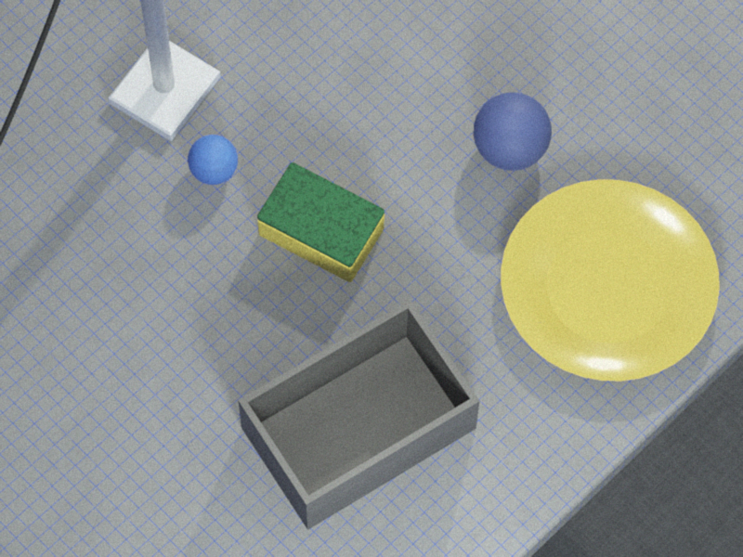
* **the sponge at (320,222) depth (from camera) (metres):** 2.23
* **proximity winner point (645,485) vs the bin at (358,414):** bin at (358,414)
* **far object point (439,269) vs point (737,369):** point (737,369)
